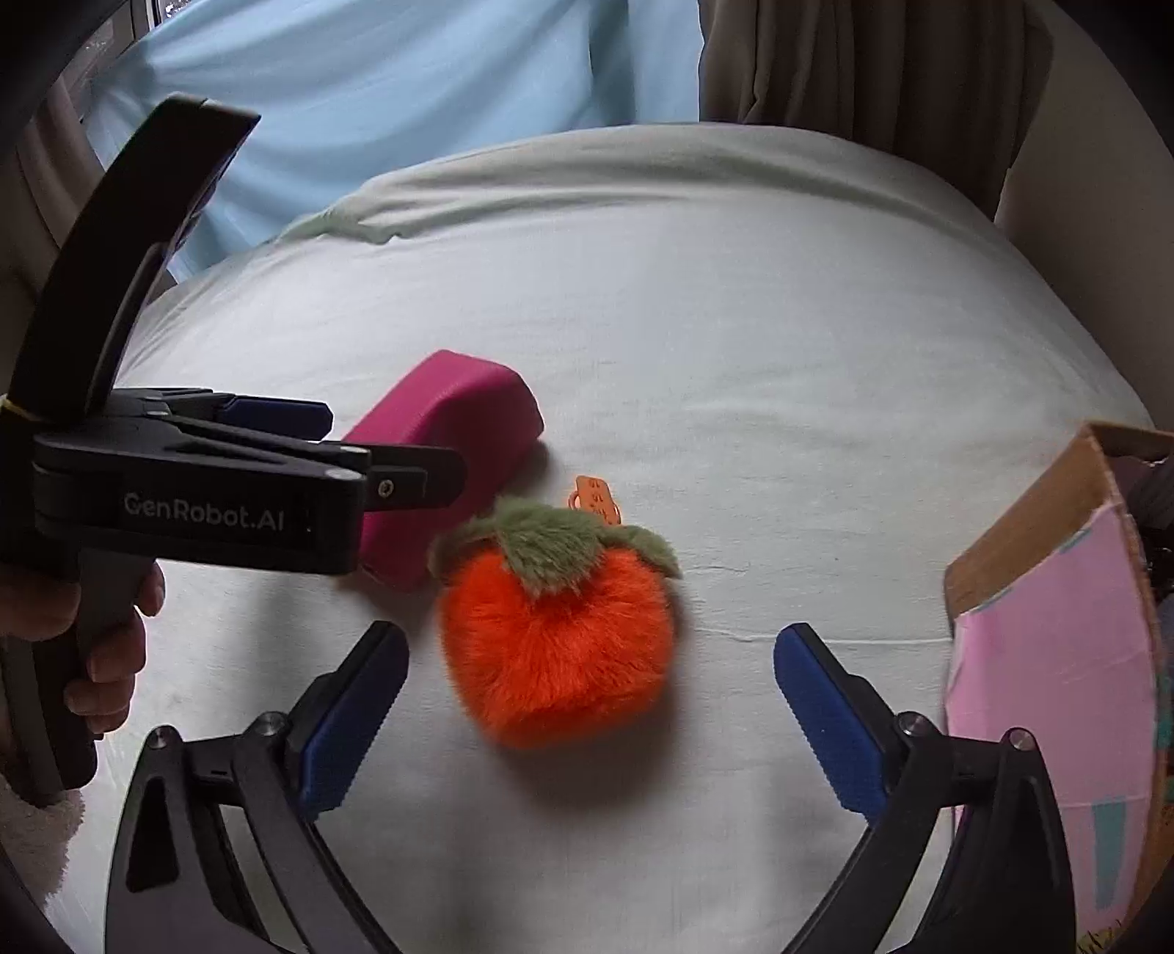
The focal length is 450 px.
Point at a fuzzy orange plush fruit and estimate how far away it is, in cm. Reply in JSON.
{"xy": [558, 635], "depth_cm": 11.3}
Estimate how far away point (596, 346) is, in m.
0.24
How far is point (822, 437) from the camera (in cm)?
19.2
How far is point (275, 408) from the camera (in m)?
0.16
